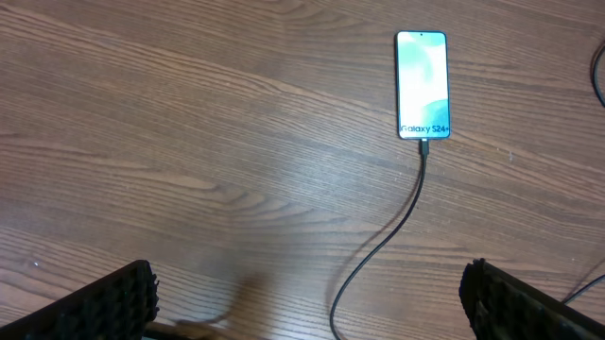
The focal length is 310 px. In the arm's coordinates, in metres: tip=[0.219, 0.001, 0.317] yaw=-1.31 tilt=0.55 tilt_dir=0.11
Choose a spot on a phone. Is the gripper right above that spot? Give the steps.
Phone: at (423, 83)
Where the gripper would land: (279, 214)
Offset right in the image ≈ 0.200 m
Offset up in the image ≈ 0.187 m
Image right, in the arm's axes = (cos(yaw), sin(yaw)) = (cos(-1.31), sin(-1.31)) = (0.258, -0.966)
Image up, in the arm's axes = (-sin(yaw), cos(yaw)) = (0.966, 0.258)
Move = offset right · image right + offset up · image up = 0.200 · (0.258, -0.966) + 0.187 · (0.966, 0.258) = (0.232, -0.145) m
New position = tip + move = (0.219, 0.001) + (0.232, -0.145) = (0.451, -0.144) m
Distance to move = √(0.232² + (-0.145)²) = 0.274 m
Lined up (within 0.02 m)? 0.274 ≥ 0.02, so no
